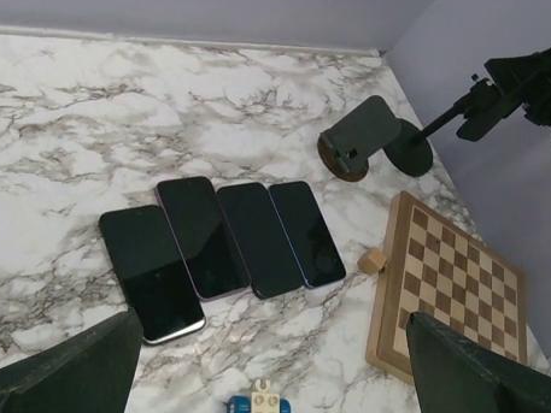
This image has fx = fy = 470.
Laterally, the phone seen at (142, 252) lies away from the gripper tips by 6in to the left.
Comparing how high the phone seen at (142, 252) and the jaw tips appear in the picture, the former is higher.
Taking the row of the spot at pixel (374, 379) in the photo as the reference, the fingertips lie above it.
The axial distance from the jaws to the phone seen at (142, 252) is 10in.
